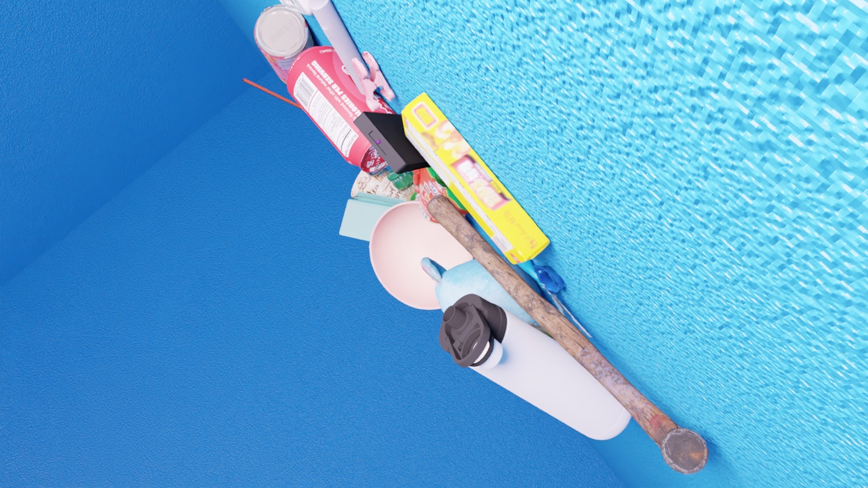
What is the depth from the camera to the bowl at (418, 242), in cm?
84.1
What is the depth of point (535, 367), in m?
0.567
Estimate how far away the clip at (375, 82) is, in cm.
57.8
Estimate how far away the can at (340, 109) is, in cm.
69.2
